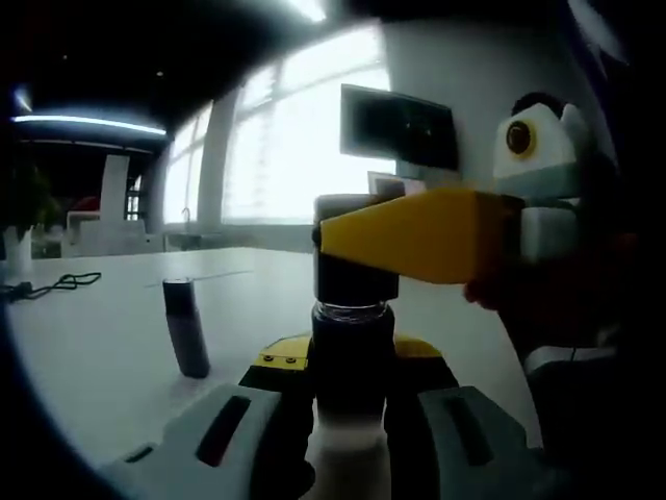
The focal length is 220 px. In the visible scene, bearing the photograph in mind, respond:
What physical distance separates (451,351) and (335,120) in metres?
1.633

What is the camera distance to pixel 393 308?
1.033 feet

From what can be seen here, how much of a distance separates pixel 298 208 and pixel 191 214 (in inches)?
69.96

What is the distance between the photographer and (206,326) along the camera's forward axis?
219mm

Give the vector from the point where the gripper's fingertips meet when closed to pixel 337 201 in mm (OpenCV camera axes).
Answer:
(1, -68, -37)

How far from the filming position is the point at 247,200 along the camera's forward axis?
1861mm

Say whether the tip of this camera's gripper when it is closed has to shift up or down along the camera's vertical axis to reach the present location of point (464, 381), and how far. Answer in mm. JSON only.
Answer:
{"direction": "down", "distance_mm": 57}

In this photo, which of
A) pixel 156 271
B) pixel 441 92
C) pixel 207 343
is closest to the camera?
pixel 207 343

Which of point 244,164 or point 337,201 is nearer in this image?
point 337,201

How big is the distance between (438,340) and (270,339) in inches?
7.18

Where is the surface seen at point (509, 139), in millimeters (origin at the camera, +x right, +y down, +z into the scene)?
(114, -72, 104)

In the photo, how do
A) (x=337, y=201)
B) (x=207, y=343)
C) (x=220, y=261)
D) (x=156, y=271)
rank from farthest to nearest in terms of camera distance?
(x=220, y=261) → (x=156, y=271) → (x=207, y=343) → (x=337, y=201)

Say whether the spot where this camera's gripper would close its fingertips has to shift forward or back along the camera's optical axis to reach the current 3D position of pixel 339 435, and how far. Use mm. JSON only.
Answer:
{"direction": "back", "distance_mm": 36}

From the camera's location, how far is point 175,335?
0.121 meters

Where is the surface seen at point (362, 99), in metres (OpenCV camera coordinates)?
(0.100, -0.677, 0.863)

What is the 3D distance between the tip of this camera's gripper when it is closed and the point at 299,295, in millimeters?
272

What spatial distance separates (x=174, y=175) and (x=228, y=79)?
1.741m

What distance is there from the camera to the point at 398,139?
92.0 centimetres

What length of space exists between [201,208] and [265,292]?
8.086 feet

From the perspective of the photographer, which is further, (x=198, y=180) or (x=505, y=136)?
(x=198, y=180)

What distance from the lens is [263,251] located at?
3.550ft

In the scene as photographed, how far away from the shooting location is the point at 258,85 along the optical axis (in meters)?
1.841

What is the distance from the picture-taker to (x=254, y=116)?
184.3 cm

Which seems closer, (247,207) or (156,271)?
(156,271)

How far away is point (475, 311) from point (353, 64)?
1921mm

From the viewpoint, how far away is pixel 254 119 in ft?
6.037

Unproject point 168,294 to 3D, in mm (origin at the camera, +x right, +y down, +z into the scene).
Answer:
(-124, 35, 120)
